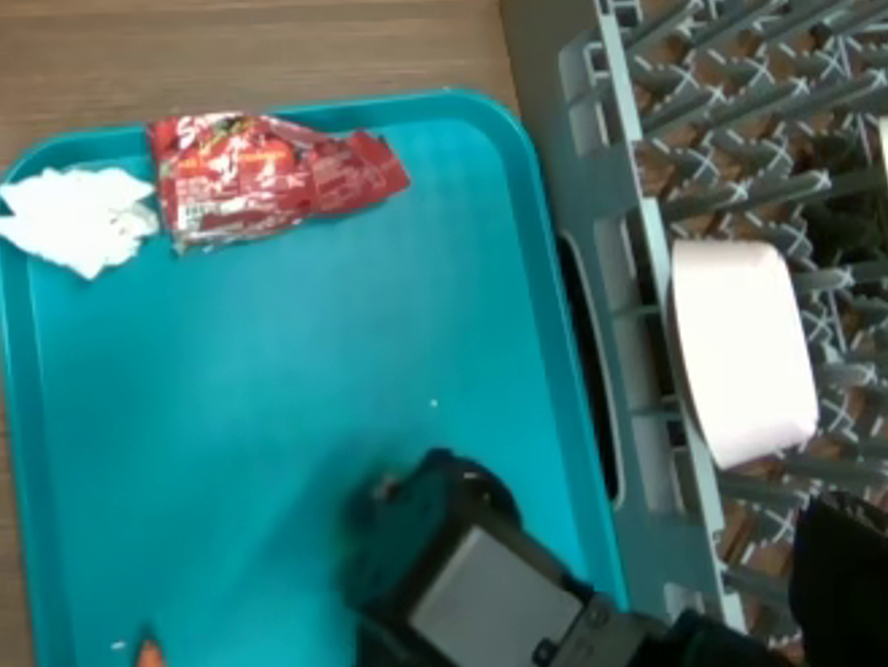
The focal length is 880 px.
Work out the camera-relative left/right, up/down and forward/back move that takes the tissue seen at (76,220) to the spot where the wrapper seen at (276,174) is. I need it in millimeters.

Right by 99 mm, up by 25 mm, forward by 27 mm.

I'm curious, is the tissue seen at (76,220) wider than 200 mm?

No.

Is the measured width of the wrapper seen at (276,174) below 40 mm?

No.

